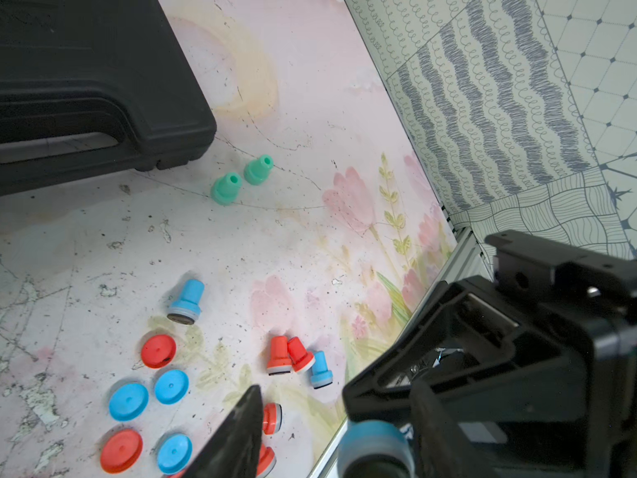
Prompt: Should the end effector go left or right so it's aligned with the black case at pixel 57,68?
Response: Left, no doubt.

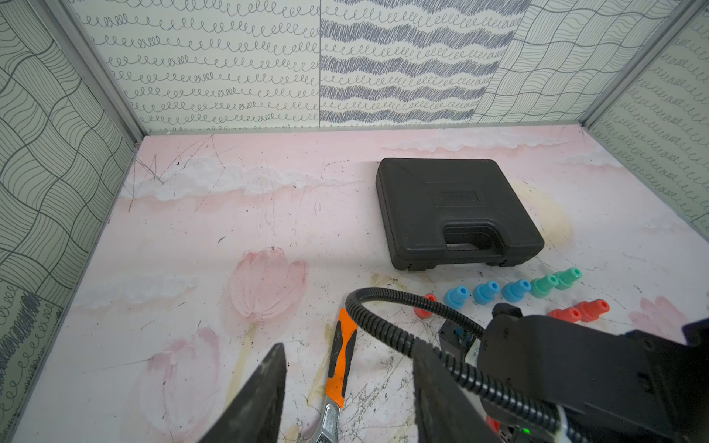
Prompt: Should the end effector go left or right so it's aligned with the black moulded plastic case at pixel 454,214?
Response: Right, no doubt.

